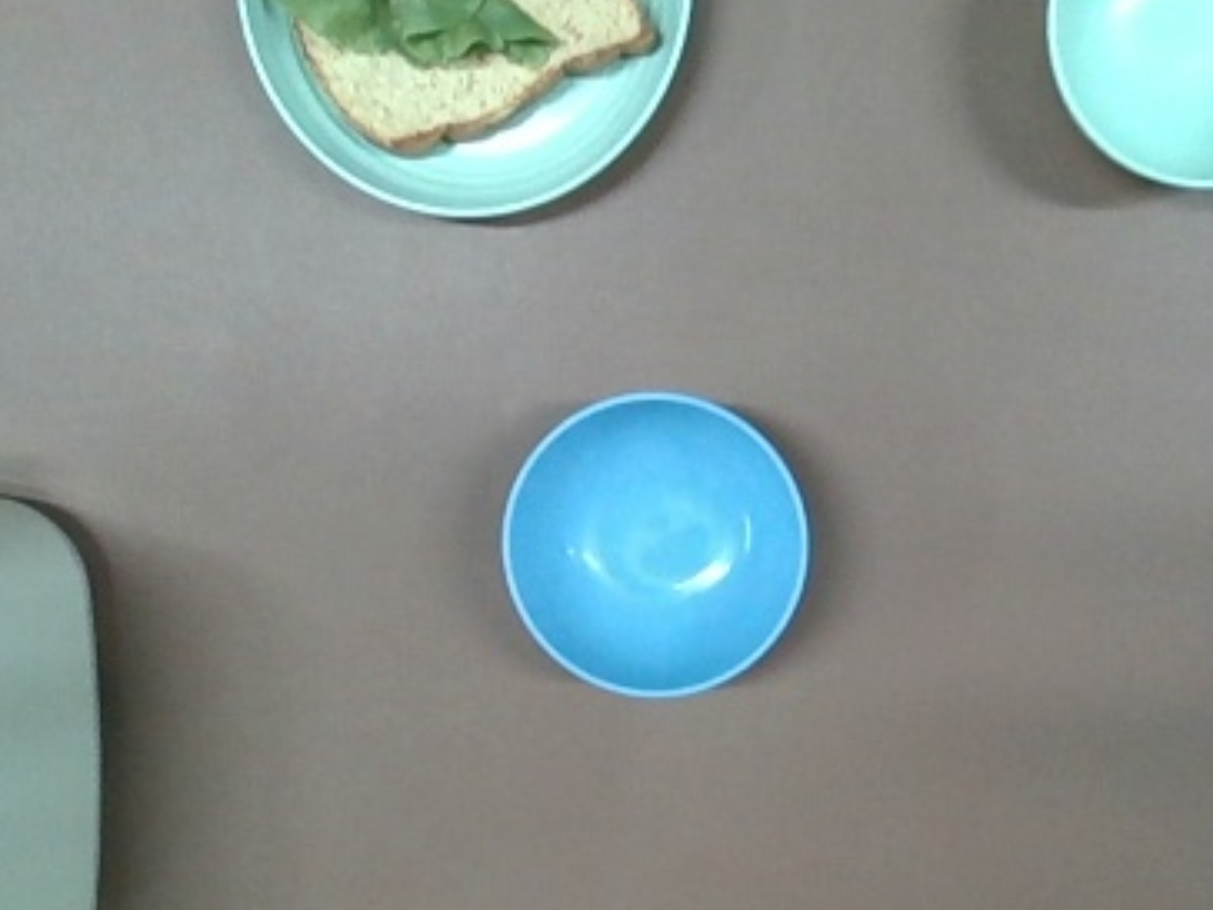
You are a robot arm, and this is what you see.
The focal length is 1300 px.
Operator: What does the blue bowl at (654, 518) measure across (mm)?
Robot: About 137 mm
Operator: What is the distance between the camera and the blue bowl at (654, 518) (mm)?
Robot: About 618 mm
